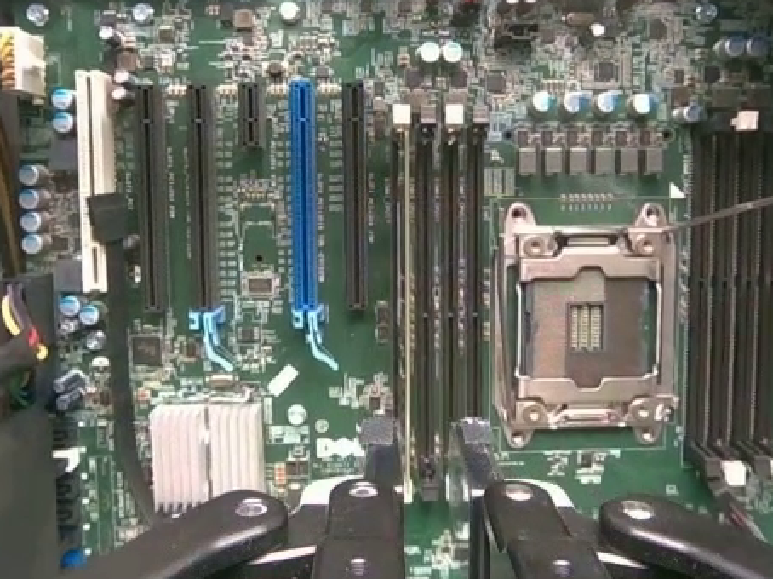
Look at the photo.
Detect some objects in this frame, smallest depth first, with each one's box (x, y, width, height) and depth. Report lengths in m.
black cable: [87, 194, 71, 331], 0.255 m
white expansion slot: [75, 70, 41, 223], 0.258 m
black memory slot: [135, 85, 34, 227], 0.264 m
black expansion slot: [238, 82, 29, 66], 0.266 m
blue expansion slot: [289, 80, 50, 291], 0.268 m
black memory slot: [189, 85, 31, 223], 0.269 m
black memory slot: [342, 82, 27, 230], 0.270 m
black memory slot: [390, 131, 19, 288], 0.277 m
black memory slot: [732, 133, 36, 327], 0.279 m
black memory slot: [439, 131, 26, 310], 0.279 m
black memory slot: [708, 133, 29, 325], 0.280 m
black expansion slot: [407, 104, 36, 397], 0.280 m
black memory slot: [461, 121, 24, 296], 0.282 m
silver CPU socket: [494, 203, 184, 243], 0.282 m
black memory slot: [686, 133, 27, 325], 0.285 m

